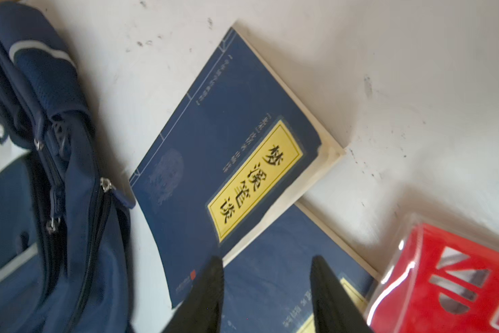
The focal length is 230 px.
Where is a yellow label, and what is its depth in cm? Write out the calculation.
Pixel: (276, 154)
Opposite edges: (237, 169), (265, 194)
Size in the image = √((265 - 237)² + (194 - 169)²) = 38 px
Actual size ≈ 2.9 cm
Depth = focal length × actual size / size in the image = 230 × 2.9 / 38 = 17.6 cm
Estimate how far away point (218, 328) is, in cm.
8.6
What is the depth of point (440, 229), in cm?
13.6
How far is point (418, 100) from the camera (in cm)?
13.9
